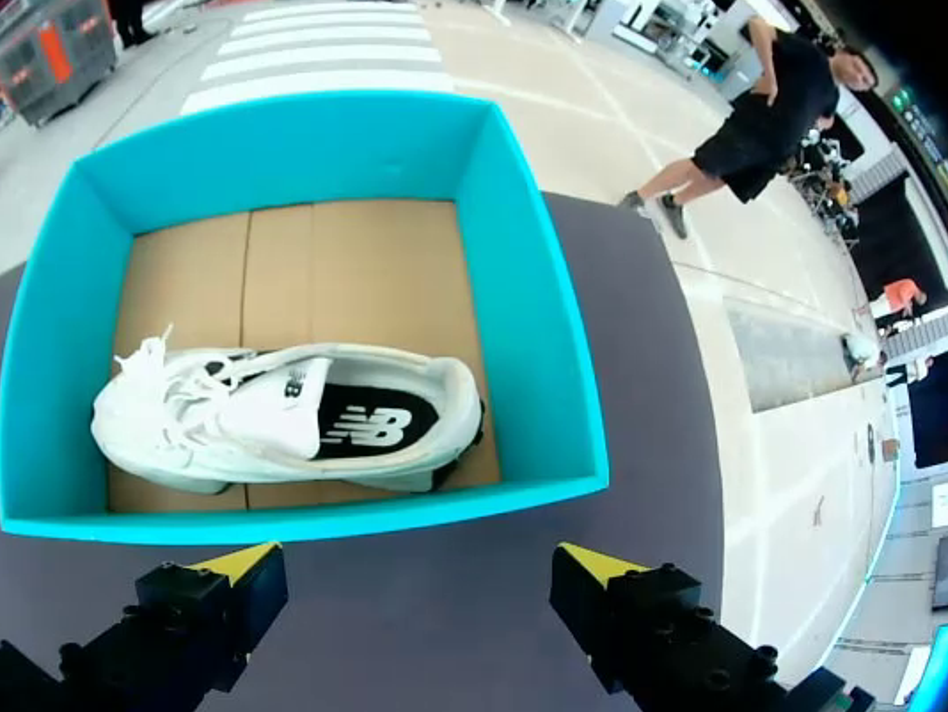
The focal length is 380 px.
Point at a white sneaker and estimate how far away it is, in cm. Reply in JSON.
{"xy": [373, 416], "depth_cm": 25.5}
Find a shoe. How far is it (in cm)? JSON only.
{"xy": [673, 212], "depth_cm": 147.4}
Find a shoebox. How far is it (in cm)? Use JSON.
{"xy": [256, 224], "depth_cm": 30.7}
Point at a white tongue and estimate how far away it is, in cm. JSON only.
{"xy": [272, 412], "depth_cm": 18.6}
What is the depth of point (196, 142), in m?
0.202
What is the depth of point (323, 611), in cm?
26.6
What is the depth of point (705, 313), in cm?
143.7
